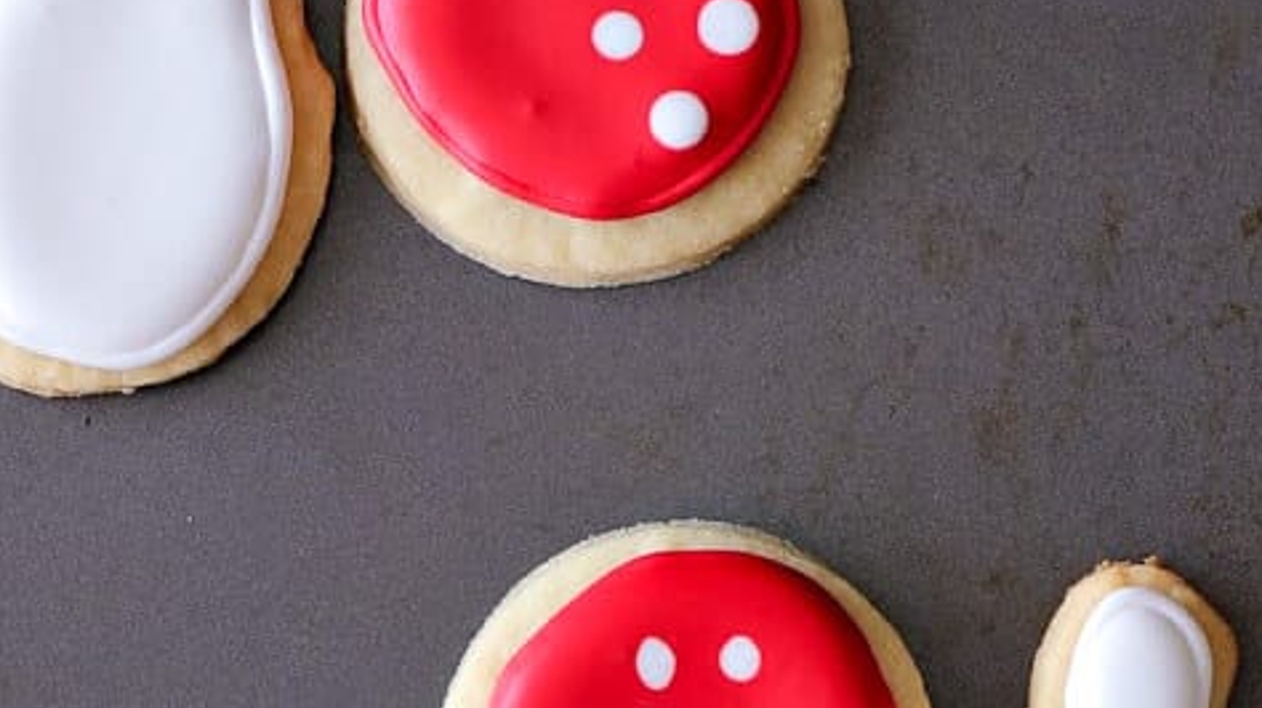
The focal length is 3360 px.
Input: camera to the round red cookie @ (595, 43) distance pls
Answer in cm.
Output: 42.1
